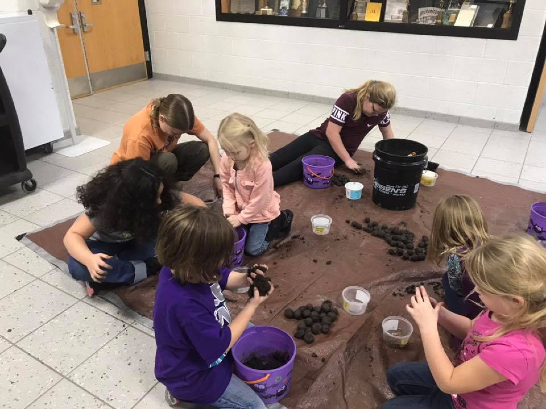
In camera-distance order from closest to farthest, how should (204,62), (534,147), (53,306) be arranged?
(53,306) → (534,147) → (204,62)

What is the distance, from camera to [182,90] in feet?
18.9

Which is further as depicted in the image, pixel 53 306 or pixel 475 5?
pixel 475 5

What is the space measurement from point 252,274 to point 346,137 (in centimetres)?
196

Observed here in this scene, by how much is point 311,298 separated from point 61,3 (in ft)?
10.1

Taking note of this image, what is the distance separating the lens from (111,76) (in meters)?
5.77

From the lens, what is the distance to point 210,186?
10.3 feet

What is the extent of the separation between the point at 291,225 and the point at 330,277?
52cm

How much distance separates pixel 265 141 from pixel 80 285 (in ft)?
3.84

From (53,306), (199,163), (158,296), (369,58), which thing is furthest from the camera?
(369,58)

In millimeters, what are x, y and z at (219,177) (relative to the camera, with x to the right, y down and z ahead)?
(-346, -177, 2775)

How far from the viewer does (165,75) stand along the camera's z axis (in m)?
6.28

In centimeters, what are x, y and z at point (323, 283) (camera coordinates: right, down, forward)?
(25, 39, 215)

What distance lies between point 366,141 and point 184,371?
3.15 meters

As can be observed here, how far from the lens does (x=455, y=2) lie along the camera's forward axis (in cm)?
432

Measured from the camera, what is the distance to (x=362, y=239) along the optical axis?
2.50 m

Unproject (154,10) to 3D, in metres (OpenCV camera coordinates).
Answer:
(-1.63, -2.69, 5.95)

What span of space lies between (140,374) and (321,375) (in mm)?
696

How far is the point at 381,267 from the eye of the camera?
88.9 inches

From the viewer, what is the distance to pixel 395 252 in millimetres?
2350

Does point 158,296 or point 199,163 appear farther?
point 199,163

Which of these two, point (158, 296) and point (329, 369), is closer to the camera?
point (158, 296)

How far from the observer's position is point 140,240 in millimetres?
1927
